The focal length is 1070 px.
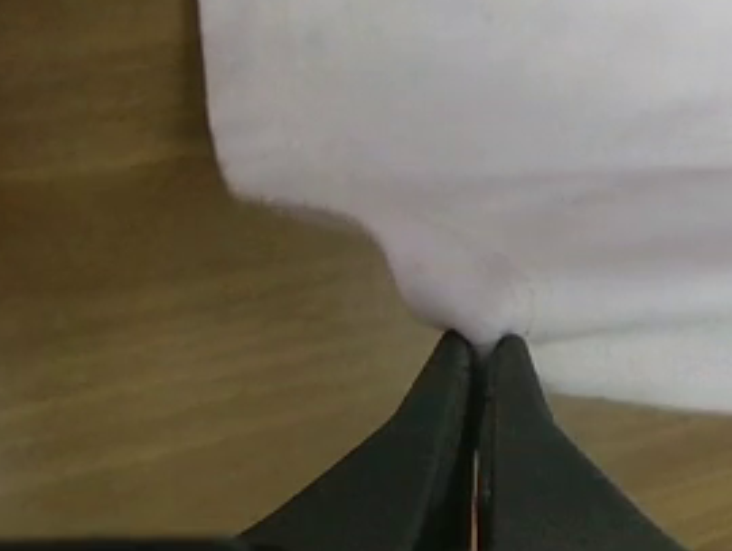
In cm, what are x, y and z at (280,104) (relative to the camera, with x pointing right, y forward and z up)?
(-1.8, 23.9, 3.8)

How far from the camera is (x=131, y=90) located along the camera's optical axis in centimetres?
23.1

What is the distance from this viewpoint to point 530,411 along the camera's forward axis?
0.111 m

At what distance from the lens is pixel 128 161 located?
235 millimetres

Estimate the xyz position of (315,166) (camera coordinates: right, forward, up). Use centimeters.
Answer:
(-1.1, 24.4, 2.5)

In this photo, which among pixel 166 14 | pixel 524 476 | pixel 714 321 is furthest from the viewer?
pixel 714 321

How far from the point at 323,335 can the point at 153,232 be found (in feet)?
0.151

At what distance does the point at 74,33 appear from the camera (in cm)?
22.5

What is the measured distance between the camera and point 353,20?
238 mm

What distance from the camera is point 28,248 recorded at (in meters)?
0.234

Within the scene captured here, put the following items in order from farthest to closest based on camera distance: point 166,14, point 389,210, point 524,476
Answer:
point 389,210 > point 166,14 > point 524,476

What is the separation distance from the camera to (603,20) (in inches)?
9.92

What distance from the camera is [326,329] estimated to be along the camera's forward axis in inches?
10.08

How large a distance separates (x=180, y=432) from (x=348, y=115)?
3.22 inches

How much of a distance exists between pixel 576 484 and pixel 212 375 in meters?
0.169

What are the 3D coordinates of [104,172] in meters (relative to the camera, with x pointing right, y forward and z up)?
(-0.054, 0.234, 0.022)

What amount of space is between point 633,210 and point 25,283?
0.472 feet

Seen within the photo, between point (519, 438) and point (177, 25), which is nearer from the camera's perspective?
point (519, 438)

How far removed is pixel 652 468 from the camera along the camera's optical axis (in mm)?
291

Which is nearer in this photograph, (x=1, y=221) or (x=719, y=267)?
(x=1, y=221)

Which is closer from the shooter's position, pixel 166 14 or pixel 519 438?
pixel 519 438

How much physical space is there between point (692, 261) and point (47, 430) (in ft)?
0.524

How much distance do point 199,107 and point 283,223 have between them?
0.105ft
